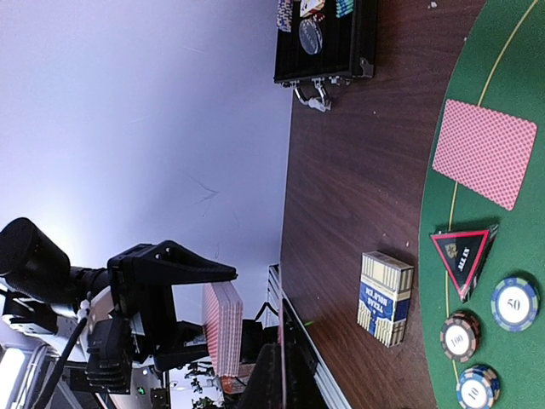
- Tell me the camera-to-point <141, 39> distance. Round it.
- about 48 cm
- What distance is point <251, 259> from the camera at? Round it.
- about 72 cm
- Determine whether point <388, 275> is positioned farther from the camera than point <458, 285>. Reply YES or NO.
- YES
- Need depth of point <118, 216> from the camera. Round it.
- about 59 cm
